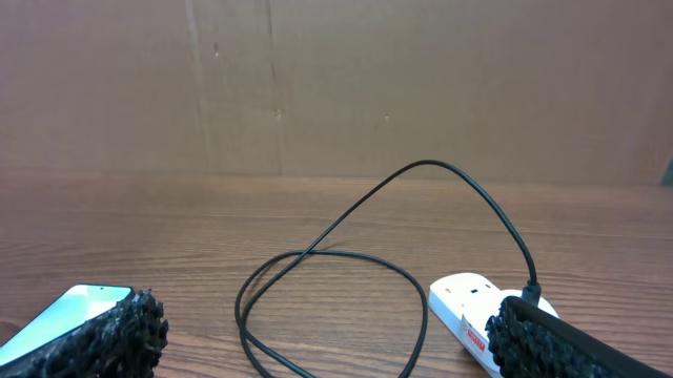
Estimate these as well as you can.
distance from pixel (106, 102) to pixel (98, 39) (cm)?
approximately 11.1 centimetres
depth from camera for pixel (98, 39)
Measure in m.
approximately 0.592 metres
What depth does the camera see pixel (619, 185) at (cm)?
approximately 57.7 centimetres
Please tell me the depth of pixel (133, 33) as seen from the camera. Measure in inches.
approximately 22.8 inches
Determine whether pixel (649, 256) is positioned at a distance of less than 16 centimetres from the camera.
no
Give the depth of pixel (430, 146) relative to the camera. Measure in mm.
approximately 598 millimetres
